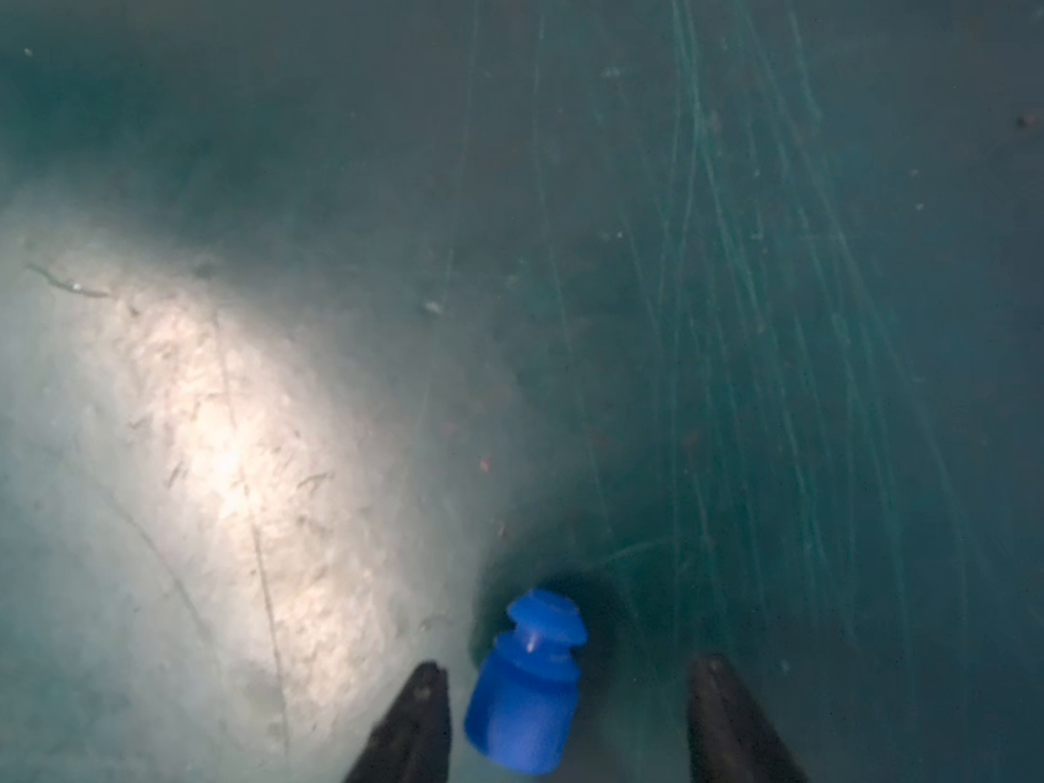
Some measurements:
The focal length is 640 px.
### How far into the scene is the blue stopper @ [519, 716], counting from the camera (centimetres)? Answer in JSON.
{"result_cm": 9.5}

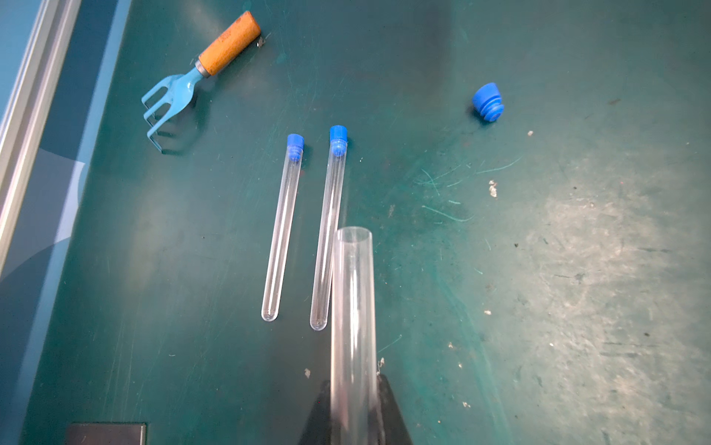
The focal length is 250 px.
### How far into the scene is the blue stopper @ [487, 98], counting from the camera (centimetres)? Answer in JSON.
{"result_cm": 17.0}

